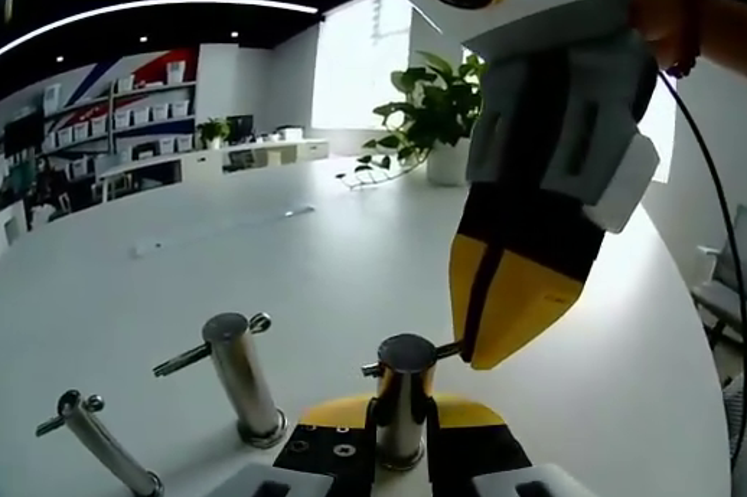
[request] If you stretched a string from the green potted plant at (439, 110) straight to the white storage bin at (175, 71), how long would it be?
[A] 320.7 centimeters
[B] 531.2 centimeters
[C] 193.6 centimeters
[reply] B
